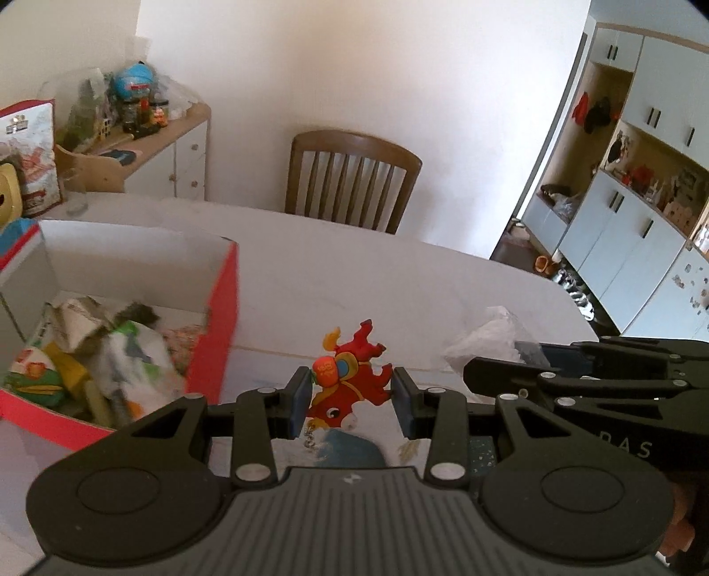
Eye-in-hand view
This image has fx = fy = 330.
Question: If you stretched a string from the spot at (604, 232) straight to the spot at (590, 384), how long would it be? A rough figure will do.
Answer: 96 inches

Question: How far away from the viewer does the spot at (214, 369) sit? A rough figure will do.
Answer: 10 inches

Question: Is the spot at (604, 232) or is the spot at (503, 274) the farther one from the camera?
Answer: The spot at (604, 232)

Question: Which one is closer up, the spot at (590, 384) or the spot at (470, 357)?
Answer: The spot at (590, 384)

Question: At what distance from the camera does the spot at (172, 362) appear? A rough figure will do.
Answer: 10 inches

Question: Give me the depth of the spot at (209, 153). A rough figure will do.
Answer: 41 inches

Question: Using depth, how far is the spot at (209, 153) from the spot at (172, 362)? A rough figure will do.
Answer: 41 inches

